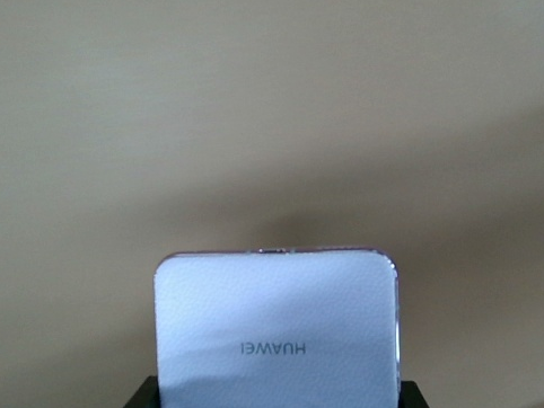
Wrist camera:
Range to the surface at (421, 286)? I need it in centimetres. 31.9
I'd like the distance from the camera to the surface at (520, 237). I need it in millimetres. 321
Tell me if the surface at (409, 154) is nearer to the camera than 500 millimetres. Yes.
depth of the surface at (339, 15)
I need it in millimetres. 285
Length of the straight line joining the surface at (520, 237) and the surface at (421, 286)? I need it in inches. 3.5
